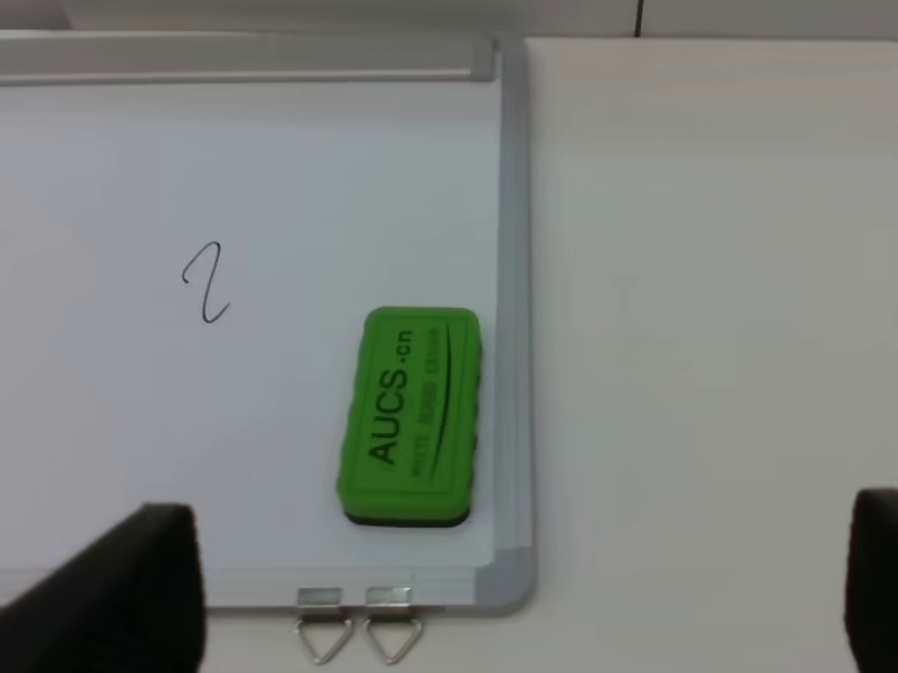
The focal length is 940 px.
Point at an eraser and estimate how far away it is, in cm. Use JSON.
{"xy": [411, 416], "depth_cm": 43.4}
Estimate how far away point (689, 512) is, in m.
0.431
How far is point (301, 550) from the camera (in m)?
0.418
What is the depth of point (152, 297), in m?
0.507
